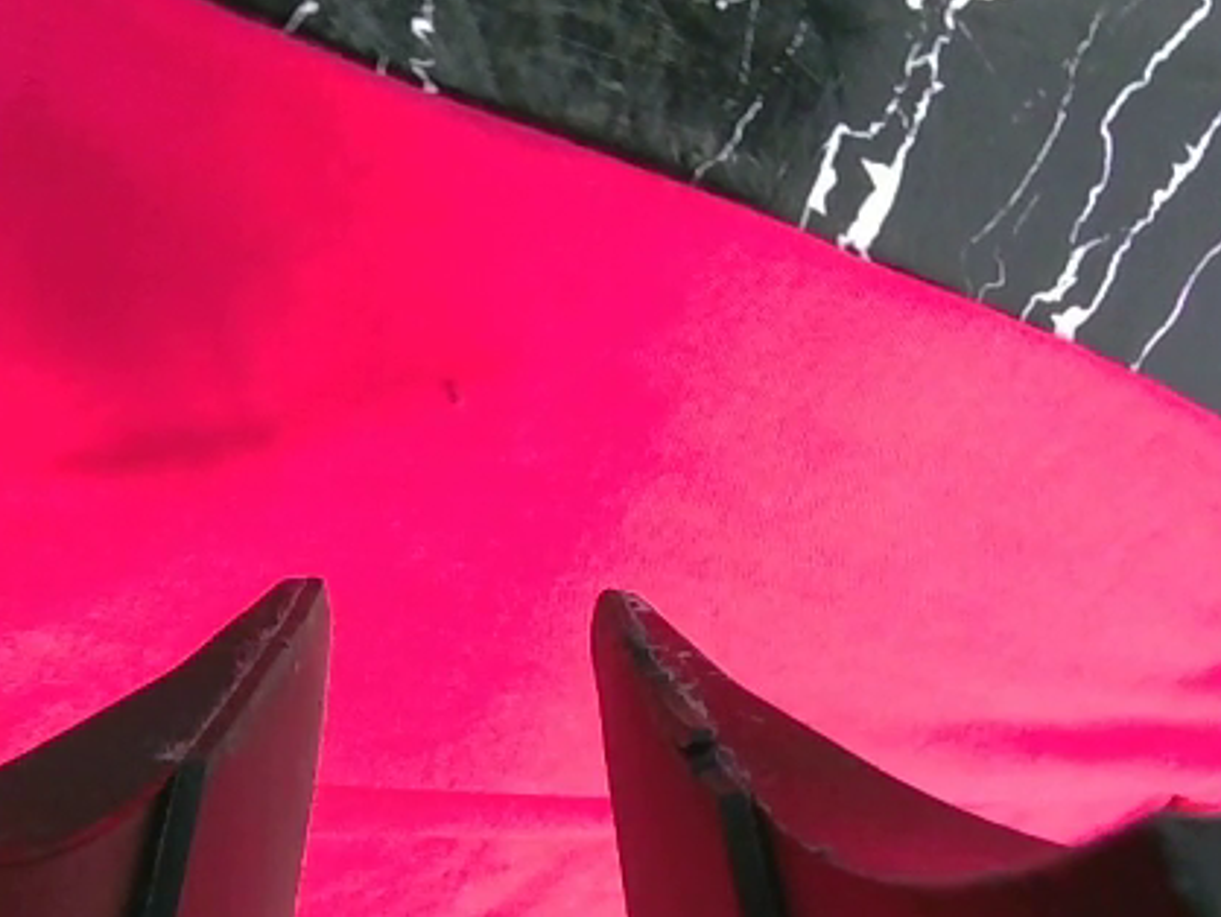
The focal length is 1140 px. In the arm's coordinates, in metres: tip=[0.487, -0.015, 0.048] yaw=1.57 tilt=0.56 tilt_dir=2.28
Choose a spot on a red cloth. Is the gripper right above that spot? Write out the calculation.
Red cloth: at (109, 311)
Going straight down, the gripper lands at: (373, 495)
Gap right in the picture ≈ -0.034 m
Gap up in the picture ≈ 0.035 m
Picture right, in the arm's axes = (cos(yaw), sin(yaw)) = (cos(1.57), sin(1.57)) = (0.001, 1.000)
Picture up, in the arm's axes = (-sin(yaw), cos(yaw)) = (-1.000, 0.001)
Move = gap right × picture right + gap up × picture up = -0.034 × (0.001, 1.000) + 0.035 × (-1.000, 0.001) = (-0.035, -0.034) m
New position = tip + move = (0.487, -0.015) + (-0.035, -0.034) = (0.452, -0.049) m
Distance to move = √((-0.035)² + (-0.034)²) = 0.049 m
Lined up (within 0.02 m)? 0.049 ≥ 0.02, so no
